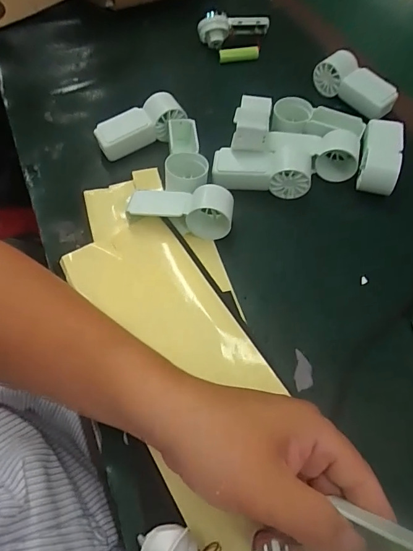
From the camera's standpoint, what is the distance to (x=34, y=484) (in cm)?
25.8

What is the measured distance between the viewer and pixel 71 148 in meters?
0.44

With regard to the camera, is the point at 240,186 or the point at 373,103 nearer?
the point at 240,186

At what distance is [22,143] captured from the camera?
17.81 inches

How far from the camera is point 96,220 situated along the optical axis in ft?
1.25

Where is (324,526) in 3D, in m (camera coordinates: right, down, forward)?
(0.055, 0.116, 0.190)

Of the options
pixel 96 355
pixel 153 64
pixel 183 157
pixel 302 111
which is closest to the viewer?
pixel 96 355

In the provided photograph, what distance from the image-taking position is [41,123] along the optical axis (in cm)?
47.1

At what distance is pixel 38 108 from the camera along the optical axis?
19.08 inches

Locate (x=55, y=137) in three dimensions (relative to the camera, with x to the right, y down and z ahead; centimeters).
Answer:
(-16.6, -15.2, 45.4)

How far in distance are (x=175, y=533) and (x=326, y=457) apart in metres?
0.09

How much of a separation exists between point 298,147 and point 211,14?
24.7 cm

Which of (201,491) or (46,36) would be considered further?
(46,36)

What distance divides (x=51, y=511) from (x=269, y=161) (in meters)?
0.33

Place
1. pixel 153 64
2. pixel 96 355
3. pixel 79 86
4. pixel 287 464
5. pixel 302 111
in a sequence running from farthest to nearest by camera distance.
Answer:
1. pixel 153 64
2. pixel 79 86
3. pixel 302 111
4. pixel 96 355
5. pixel 287 464

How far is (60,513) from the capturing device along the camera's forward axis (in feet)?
0.88

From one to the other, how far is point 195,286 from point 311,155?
175 millimetres

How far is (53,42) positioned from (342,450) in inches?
23.20

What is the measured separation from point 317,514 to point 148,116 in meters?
0.38

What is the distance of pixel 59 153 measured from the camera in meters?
0.44

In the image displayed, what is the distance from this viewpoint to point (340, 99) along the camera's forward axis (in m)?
0.48

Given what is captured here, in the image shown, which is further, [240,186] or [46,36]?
[46,36]

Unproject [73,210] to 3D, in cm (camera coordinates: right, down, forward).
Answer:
(-12.9, -6.3, 39.8)
